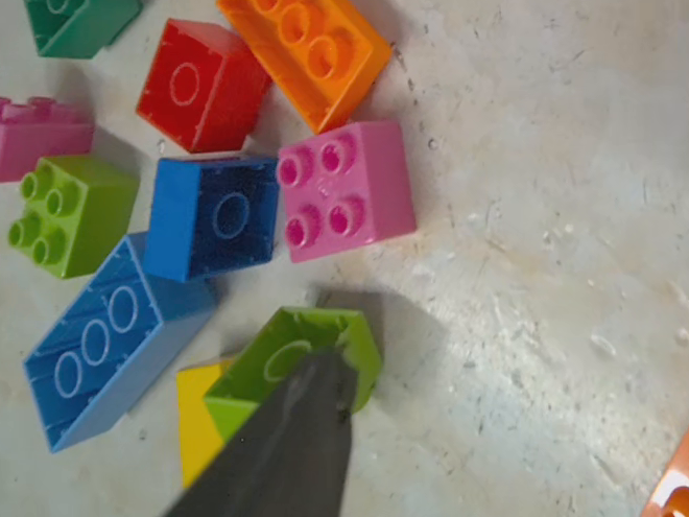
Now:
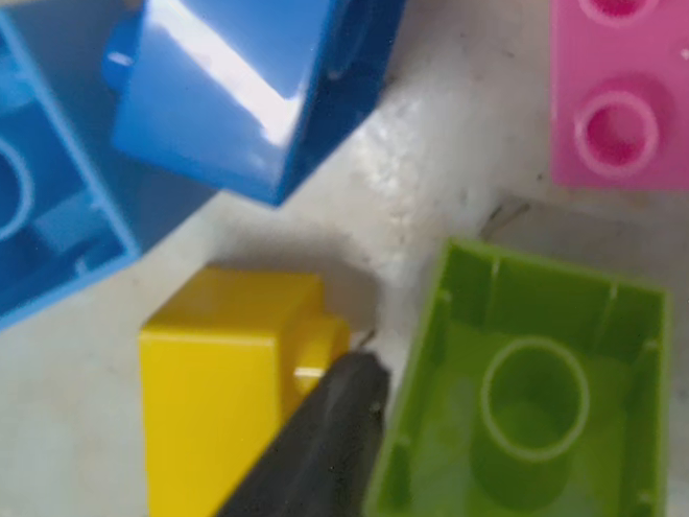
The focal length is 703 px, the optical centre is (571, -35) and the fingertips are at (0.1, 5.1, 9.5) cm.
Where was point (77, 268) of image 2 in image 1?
[146, 334]
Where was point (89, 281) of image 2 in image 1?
[149, 339]
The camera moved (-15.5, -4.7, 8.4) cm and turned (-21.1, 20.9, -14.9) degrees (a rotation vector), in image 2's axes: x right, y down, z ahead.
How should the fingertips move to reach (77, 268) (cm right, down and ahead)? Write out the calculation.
Same point in image 1: (146, 334)
Lens distortion: small
Corrected for the turn = (146, 334) rotated by (21.1, -20.9, 14.9) degrees = (-324, -62)
Shift in x = -324 - 77 = -401 px
Pixels from centre = -324 - 571 = -895 px
Depth = (focal length × move right - pixels from centre × move ahead) / shift = (703 × (-15.5) - (-895) × 8.4) / (-401) = (-10896.5 - (-7518)) / (-401) = -3378.5 / (-401) = 8.4 cm
Right of the camera ≈ -5.9 cm
Down from the camera ≈ 3.4 cm
From the fingertips = (right, down, depth) - fingertips = (-5.9, 3.4, 8.4) - (0.1, 5.1, 9.5) = (-6.0, -1.7, -1.1) cm
If I closed now, would that point be between the fingertips? no
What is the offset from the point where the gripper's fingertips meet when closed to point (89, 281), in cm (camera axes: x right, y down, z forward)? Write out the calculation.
Same point in image 1: (149, 339)
Lens distortion: small
Corrected for the turn = (149, 339) rotated by (21.1, -20.9, 14.9) degrees = (-318, -55)
Shift in x = -318 - 89 = -407 px
Pixels from centre = -318 - 571 = -889 px
Depth = (focal length × move right - pixels from centre × move ahead) / shift = (703 × (-15.5) - (-889) × 8.4) / (-407) = (-10896.5 - (-7467.6)) / (-407) = -3428.9 / (-407) = 8.4 cm
Right of the camera ≈ -5.8 cm
Down from the camera ≈ 3.5 cm
From the fingertips = (right, down, depth) - fingertips = (-5.8, 3.5, 8.4) - (0.1, 5.1, 9.5) = (-5.9, -1.6, -1.1) cm
If I closed now, would that point be between the fingertips? no
